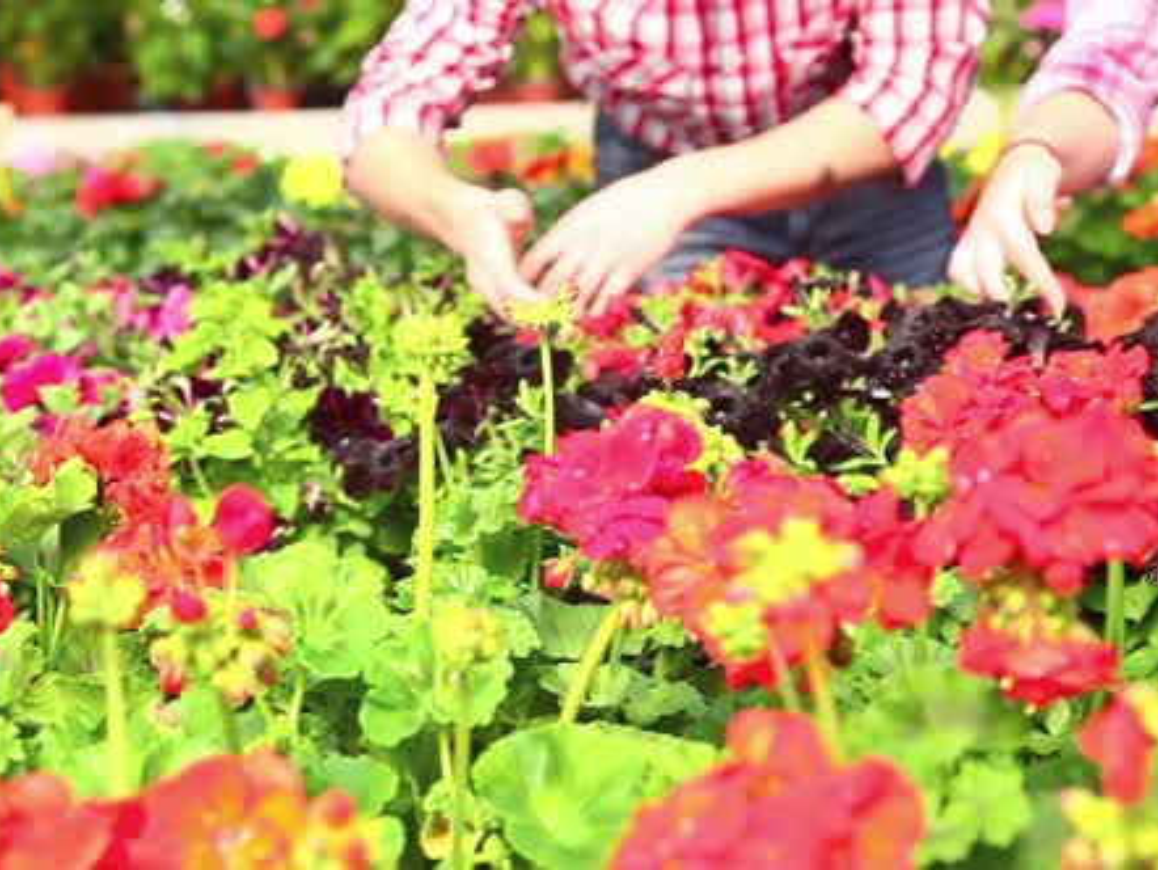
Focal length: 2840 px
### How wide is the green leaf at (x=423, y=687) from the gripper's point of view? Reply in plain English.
Probably around 0.06 m.

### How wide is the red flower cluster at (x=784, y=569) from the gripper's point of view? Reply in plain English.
Probably around 0.11 m.

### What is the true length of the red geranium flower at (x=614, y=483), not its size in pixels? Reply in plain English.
Roughly 0.09 m at its longest.

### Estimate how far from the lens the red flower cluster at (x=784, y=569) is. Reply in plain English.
Roughly 1.04 m from the viewpoint.

